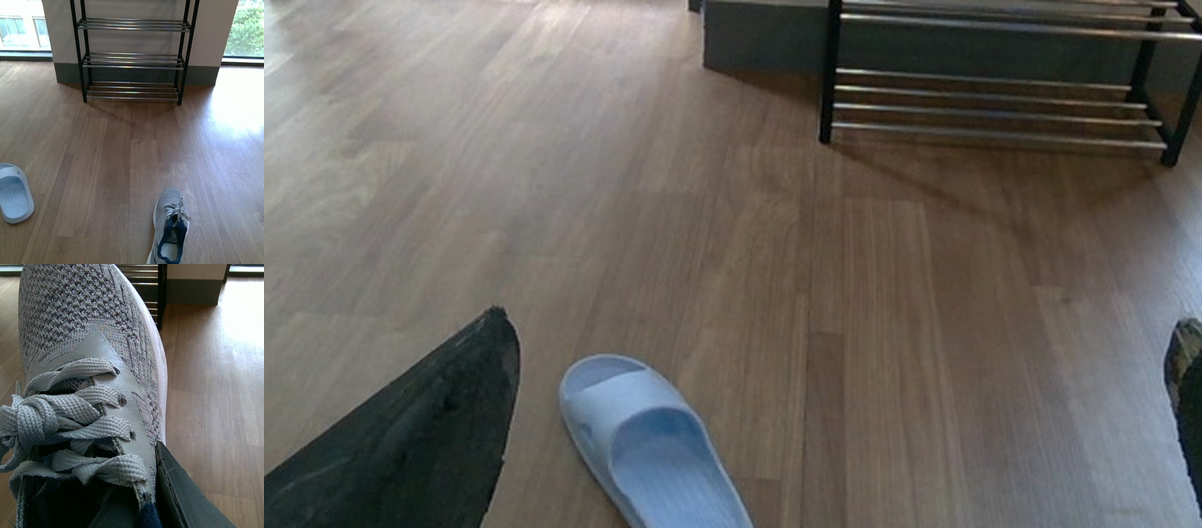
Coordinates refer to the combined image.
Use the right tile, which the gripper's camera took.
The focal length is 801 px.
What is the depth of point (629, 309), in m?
0.82
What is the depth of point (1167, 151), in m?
1.10
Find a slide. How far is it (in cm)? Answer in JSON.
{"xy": [658, 472], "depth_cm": 63.8}
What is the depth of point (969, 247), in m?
0.92
